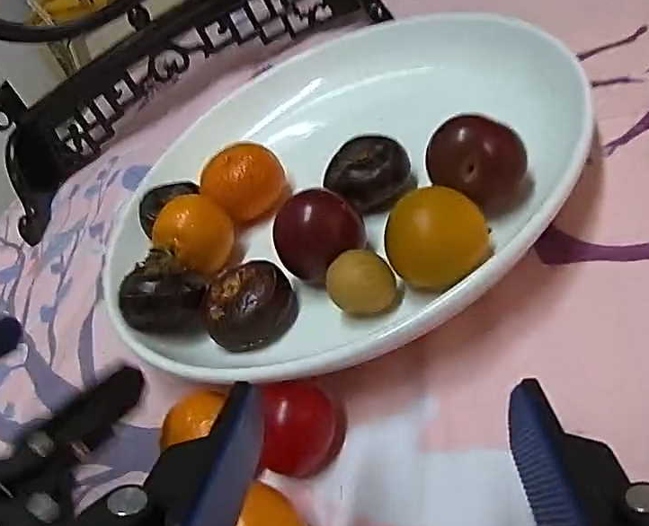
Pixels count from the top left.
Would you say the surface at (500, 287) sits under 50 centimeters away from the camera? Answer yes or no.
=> yes
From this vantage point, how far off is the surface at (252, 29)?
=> roughly 46.3 centimeters
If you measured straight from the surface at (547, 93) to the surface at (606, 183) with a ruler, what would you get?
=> roughly 5.6 centimeters
